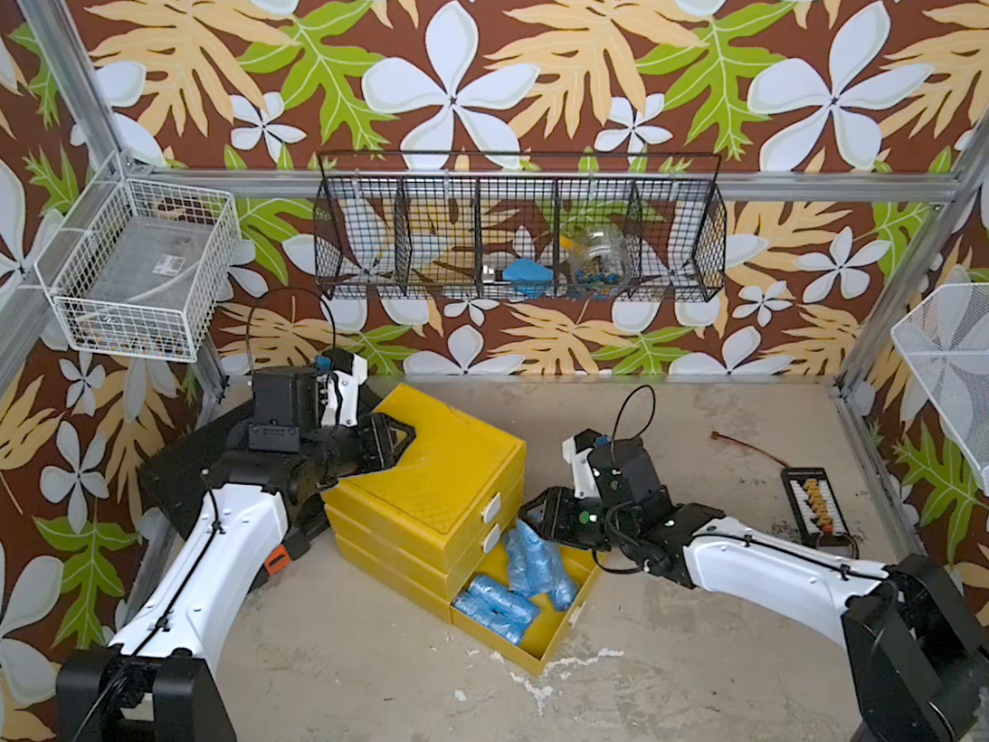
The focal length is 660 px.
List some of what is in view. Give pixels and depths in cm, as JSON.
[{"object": "black plastic tool case", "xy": [222, 452], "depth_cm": 62.6}, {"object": "black wire basket", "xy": [440, 223], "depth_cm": 98.2}, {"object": "red black wire", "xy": [715, 434], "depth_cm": 114.4}, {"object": "white mesh basket", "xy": [987, 354], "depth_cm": 91.3}, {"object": "white wire basket", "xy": [134, 263], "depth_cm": 87.1}]
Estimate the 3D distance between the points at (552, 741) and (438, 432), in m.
0.421
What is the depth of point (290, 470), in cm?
60.6
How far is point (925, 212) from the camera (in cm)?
100.6
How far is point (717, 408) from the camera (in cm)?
119.6
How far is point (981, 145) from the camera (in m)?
0.903
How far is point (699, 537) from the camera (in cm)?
64.4
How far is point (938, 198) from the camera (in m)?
0.964
